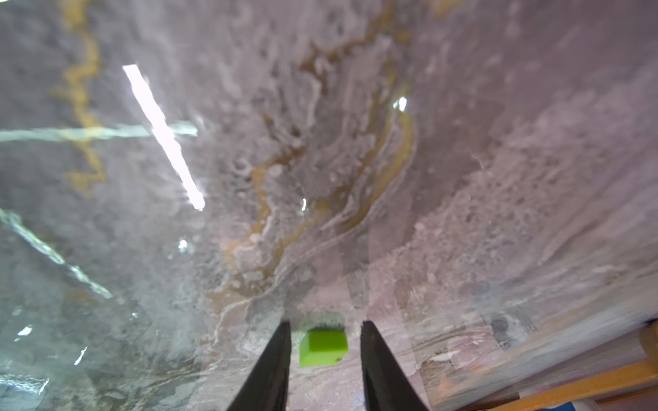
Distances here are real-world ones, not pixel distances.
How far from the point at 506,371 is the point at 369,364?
227 mm

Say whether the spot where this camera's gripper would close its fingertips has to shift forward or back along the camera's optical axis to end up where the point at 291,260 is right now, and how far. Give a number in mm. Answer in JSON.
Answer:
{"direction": "back", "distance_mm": 31}

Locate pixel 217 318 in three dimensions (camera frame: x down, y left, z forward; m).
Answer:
(0.040, 0.039, 0.084)

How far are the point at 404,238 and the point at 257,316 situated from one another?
61mm

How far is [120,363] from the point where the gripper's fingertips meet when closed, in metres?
0.095

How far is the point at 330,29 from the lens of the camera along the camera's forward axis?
3.1cm

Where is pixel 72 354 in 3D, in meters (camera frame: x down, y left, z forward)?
(0.057, 0.102, 0.092)

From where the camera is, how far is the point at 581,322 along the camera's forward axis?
135 mm

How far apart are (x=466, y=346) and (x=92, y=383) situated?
0.209m

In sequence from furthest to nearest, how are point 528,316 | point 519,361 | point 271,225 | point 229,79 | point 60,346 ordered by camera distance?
point 519,361 > point 528,316 > point 60,346 > point 271,225 > point 229,79

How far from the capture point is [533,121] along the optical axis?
43 millimetres

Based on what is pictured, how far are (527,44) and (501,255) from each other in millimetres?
62

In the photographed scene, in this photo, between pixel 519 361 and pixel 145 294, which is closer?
pixel 145 294

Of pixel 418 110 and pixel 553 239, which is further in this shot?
pixel 553 239

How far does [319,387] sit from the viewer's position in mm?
179

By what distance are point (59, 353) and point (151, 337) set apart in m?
0.037

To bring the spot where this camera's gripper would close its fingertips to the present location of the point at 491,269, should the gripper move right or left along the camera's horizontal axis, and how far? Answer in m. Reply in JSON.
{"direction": "right", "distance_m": 0.057}

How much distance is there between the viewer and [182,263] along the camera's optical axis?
0.061 m

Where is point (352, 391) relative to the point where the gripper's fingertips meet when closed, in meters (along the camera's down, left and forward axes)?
(0.107, -0.023, 0.108)

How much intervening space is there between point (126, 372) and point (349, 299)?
11.8cm

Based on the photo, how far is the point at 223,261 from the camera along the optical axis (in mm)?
62

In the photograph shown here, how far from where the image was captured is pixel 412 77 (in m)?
0.036

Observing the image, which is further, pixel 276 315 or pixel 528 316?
pixel 528 316

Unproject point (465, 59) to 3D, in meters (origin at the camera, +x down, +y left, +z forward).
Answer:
(-0.020, -0.021, 0.035)

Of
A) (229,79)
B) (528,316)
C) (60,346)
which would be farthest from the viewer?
(528,316)

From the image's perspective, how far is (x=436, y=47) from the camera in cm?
3.4

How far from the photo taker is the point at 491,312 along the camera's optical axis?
10.8 cm
